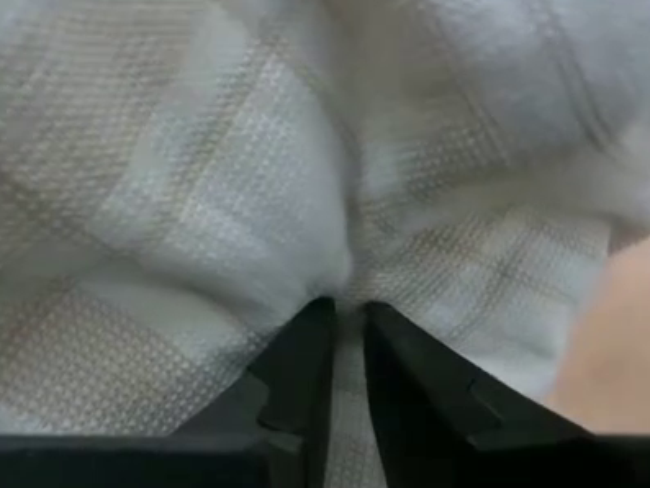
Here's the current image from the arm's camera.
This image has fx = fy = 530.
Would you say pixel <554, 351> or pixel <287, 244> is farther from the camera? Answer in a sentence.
Seen from the camera, of pixel <554, 351> and pixel <287, 244> the further one is pixel <554, 351>.
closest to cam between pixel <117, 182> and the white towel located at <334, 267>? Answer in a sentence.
Measured from the camera, the closer of pixel <117, 182> and the white towel located at <334, 267> is pixel <117, 182>.
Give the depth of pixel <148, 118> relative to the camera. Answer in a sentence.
Pixel <148, 118> is at a depth of 3.6 inches.
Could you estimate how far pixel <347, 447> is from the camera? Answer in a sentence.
Relative to the camera, pixel <347, 447> sits at a depth of 4.3 inches.
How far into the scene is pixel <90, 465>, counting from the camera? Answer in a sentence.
From the lens, pixel <90, 465> is about 1.3 inches away.
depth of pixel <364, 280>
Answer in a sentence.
The z-distance from the camera to pixel <364, 280> is 4.6 inches.
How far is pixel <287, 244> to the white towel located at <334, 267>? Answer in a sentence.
The actual distance between pixel <287, 244> and the white towel located at <334, 267> is close to 0.5 inches.
